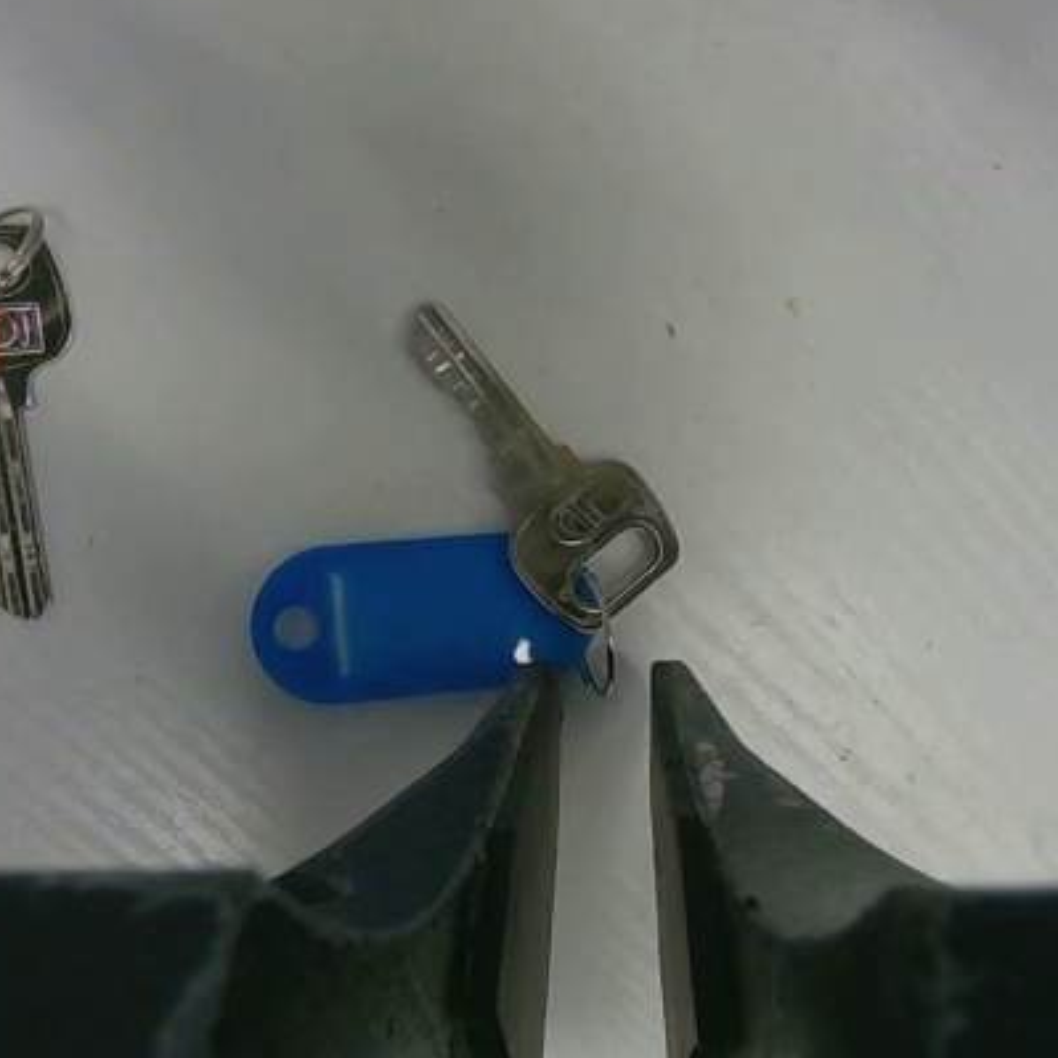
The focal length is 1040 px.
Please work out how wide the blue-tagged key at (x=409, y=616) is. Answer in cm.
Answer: approx. 2.1 centimeters
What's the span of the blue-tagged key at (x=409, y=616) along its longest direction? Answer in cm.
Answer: approx. 4.0 centimeters
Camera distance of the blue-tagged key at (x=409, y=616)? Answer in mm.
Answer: approx. 145 millimeters
